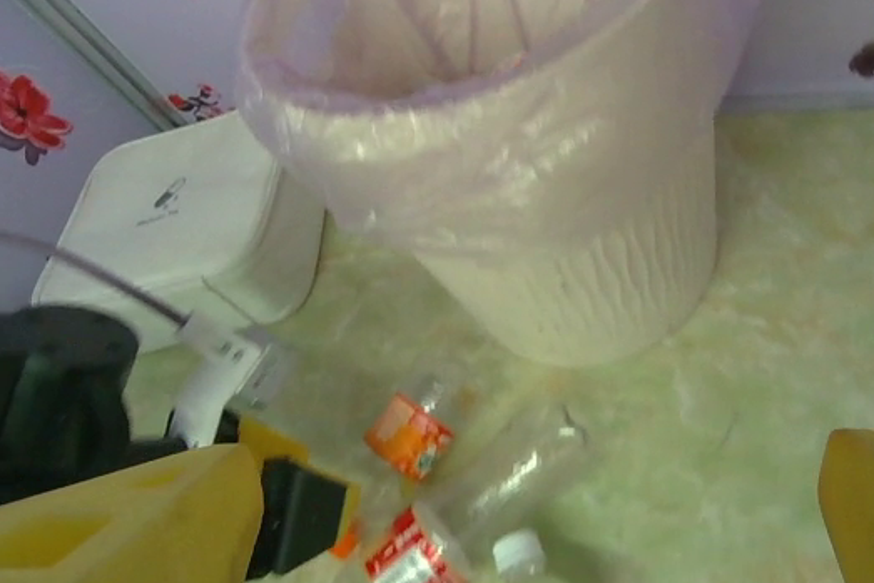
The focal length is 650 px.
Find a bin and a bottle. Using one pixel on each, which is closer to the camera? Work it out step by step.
Bin: at (490, 54), depth ≈ 53.6 cm
Bottle: at (415, 568), depth ≈ 39.5 cm
Comparison: 39.5 < 53.6
Closer to the camera: bottle
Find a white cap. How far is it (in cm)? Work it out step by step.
Location: (518, 548)
Edges: (493, 553), (541, 549)
Size in pixels = √((541 − 493)² + (553 − 549)²) = 48 px
Real size ≈ 3.1 cm
Distance = focal length × real size / size in pixels = 650 × 3.1 / 48 = 42.0 cm
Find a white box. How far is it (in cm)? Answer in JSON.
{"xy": [189, 209], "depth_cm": 62.5}
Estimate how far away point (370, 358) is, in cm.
57.2
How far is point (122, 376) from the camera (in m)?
0.308
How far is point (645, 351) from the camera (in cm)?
49.8
